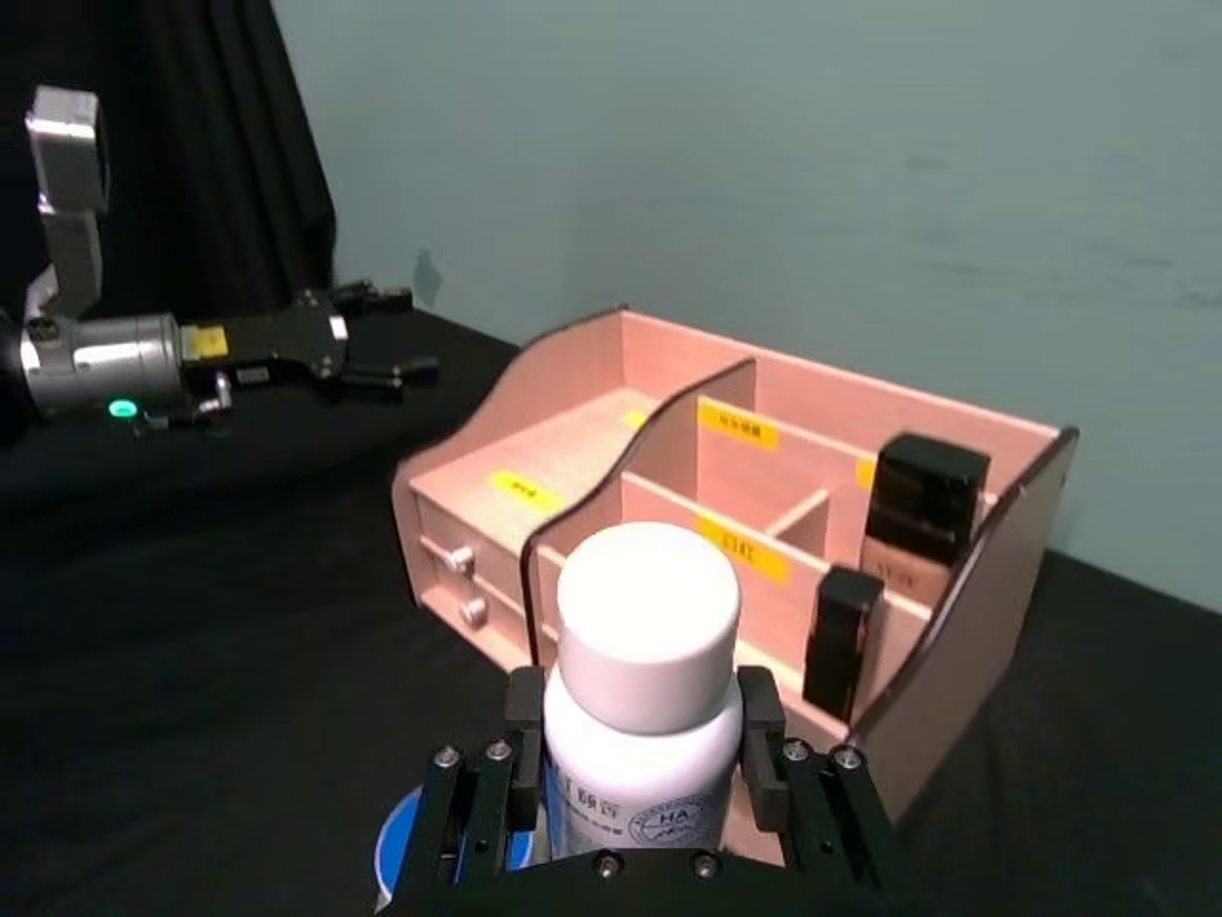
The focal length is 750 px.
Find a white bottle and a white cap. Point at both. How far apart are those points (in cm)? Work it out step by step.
White bottle: pixel (642, 702), depth ≈ 12.9 cm
White cap: pixel (646, 593), depth ≈ 13.5 cm
Difference across the image ≈ 1.8 cm
Depth difference = 13.5 − 12.9 = 0.6 cm
Straight-line distance = √(difference across the image² + depth difference²) = √(1.8² + 0.6²) = 1.9 cm
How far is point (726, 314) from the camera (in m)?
0.608
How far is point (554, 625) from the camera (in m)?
0.360
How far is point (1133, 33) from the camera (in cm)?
36.1
